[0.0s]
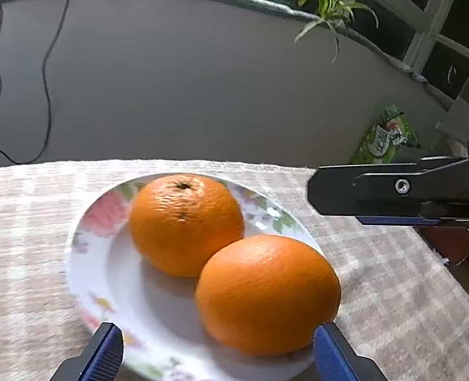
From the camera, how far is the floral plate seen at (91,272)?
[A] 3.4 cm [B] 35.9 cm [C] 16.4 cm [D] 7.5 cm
[C] 16.4 cm
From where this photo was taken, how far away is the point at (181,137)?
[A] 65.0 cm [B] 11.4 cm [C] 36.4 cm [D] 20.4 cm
[A] 65.0 cm
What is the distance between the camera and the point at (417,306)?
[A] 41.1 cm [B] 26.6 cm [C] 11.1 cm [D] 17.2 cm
[B] 26.6 cm
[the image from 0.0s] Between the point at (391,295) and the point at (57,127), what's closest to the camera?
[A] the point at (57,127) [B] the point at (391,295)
[B] the point at (391,295)
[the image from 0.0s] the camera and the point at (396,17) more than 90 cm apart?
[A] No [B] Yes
[B] Yes
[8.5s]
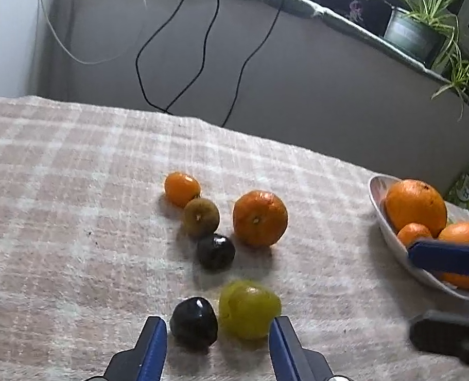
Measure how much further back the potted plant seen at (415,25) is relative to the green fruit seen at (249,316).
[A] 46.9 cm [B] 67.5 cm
[A] 46.9 cm
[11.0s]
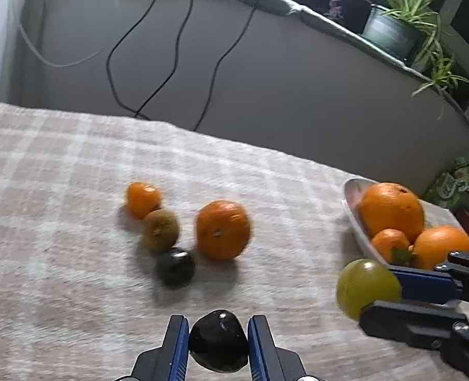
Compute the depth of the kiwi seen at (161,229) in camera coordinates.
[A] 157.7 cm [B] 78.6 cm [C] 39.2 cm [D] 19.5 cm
[D] 19.5 cm
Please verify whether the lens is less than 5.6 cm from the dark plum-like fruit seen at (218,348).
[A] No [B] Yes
[A] No
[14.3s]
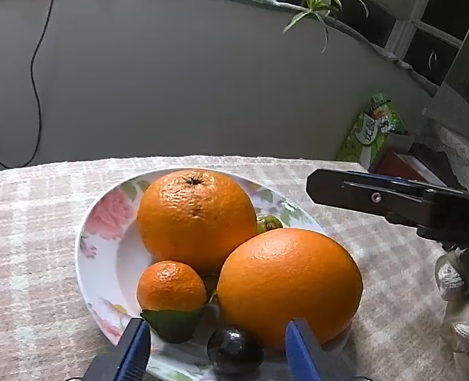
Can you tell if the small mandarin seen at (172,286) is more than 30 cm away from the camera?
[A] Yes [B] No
[B] No
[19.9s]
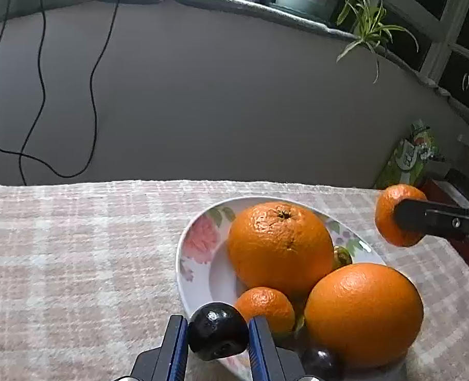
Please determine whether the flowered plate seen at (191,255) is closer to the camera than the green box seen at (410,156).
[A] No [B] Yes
[B] Yes
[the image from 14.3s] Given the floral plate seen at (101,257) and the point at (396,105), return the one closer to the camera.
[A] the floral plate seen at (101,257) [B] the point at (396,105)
[A] the floral plate seen at (101,257)
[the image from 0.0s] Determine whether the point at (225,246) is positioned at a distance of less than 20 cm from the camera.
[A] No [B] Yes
[B] Yes
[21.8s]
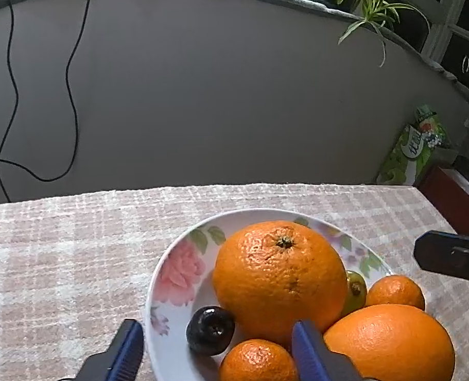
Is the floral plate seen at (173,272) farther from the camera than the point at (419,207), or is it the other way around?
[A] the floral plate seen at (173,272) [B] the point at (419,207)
[B] the point at (419,207)
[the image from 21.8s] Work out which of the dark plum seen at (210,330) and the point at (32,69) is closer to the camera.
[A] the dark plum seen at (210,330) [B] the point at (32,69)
[A] the dark plum seen at (210,330)
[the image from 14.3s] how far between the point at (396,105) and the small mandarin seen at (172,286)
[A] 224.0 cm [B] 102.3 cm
[B] 102.3 cm
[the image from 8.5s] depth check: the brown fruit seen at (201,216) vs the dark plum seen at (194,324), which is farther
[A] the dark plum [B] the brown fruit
[B] the brown fruit
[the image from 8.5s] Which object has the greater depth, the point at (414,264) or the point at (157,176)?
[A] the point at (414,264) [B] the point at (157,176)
[B] the point at (157,176)
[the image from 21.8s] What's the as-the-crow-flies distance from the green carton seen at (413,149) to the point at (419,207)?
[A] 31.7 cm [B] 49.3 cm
[B] 49.3 cm
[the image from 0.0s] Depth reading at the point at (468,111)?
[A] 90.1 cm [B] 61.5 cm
[A] 90.1 cm
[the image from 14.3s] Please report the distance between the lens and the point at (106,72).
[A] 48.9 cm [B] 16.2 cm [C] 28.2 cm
[A] 48.9 cm
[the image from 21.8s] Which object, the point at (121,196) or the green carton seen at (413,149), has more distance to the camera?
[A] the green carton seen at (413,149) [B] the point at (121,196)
[A] the green carton seen at (413,149)
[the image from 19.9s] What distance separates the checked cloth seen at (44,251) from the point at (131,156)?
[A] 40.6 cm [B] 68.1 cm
[A] 40.6 cm
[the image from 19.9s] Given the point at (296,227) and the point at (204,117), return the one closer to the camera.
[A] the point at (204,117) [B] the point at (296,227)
[B] the point at (296,227)
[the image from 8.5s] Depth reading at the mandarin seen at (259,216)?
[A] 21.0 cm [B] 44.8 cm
[A] 21.0 cm
